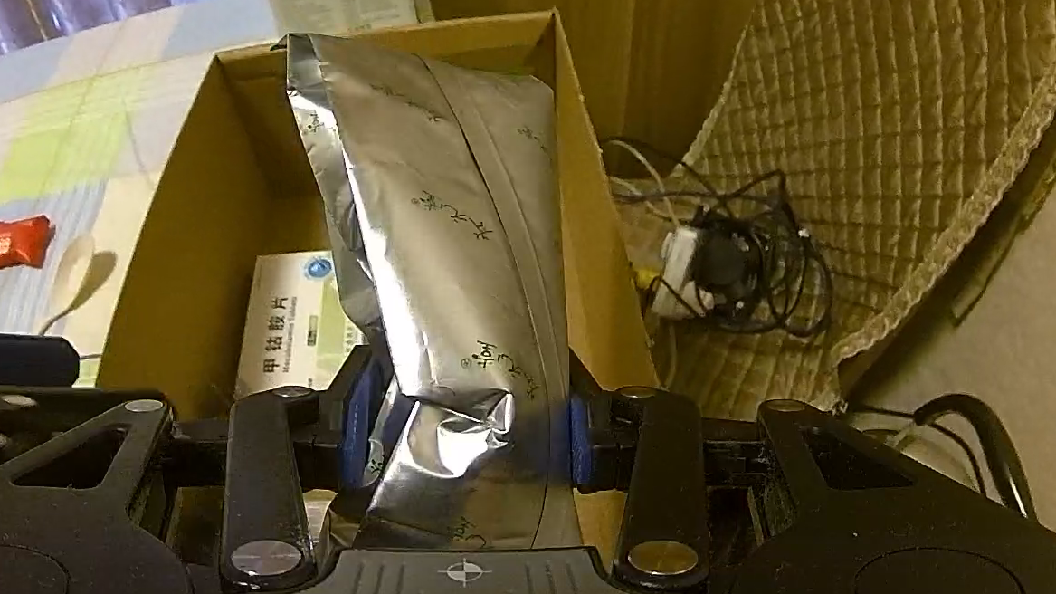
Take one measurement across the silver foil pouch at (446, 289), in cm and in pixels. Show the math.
Physical size: about 3.9 cm
Opposite edges: (342, 295), (562, 283)
Size in the image = sqrt((562 - 342)^2 + (295 - 283)^2) = 220 px
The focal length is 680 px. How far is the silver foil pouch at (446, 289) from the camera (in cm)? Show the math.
Distance from the camera = focal length * physical size / size in the image = 680 * 3.9 / 220 = 12.1 cm
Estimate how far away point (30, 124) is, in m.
0.59
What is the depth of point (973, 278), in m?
0.53
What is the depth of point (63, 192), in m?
0.52
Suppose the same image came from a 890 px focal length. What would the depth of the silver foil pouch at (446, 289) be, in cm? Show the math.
Distance from the camera = focal length * physical size / size in the image = 890 * 3.9 / 220 = 15.8 cm
